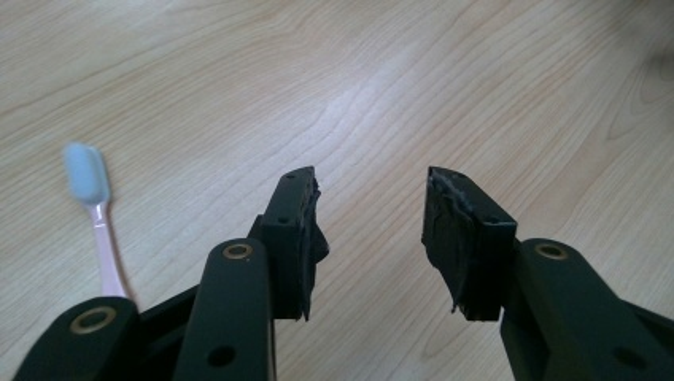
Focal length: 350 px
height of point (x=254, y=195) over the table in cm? About 0.0 centimeters.
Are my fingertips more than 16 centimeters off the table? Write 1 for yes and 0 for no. 0.
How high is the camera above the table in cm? About 17.3 centimeters.
